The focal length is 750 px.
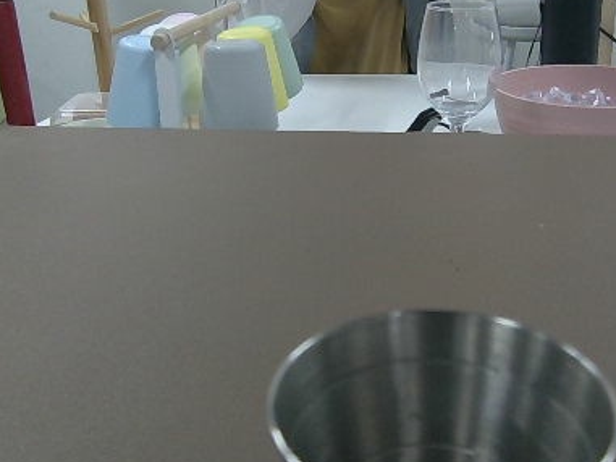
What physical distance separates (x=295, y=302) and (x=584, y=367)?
10.27 inches

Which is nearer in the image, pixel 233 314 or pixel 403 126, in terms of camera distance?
pixel 233 314

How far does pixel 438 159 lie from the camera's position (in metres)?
0.55

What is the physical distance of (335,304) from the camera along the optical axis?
0.36 m

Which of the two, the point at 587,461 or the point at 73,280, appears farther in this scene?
the point at 73,280

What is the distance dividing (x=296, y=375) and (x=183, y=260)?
30.5cm

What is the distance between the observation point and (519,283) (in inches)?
14.56

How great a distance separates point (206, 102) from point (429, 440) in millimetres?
609

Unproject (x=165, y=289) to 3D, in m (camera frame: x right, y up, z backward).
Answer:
(-0.071, -0.029, -0.382)

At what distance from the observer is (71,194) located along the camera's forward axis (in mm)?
514

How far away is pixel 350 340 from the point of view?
12.1cm

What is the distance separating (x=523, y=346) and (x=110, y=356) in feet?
0.81

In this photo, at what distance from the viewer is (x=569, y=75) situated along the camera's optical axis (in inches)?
32.92

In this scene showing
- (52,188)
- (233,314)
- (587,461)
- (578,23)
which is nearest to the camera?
(587,461)

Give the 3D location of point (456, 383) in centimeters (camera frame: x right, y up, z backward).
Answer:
(2.5, -2.5, -12.4)

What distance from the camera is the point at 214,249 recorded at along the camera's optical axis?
16.67 inches

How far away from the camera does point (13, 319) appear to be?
0.36 metres

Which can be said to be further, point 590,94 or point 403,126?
point 403,126

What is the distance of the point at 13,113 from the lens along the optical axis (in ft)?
2.70

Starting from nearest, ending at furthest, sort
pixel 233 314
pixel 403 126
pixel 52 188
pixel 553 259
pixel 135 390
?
pixel 135 390
pixel 233 314
pixel 553 259
pixel 52 188
pixel 403 126

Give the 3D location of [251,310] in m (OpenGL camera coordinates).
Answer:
(-0.026, -0.038, -0.360)

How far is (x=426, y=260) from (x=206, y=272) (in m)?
0.12

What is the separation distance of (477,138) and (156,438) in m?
0.39
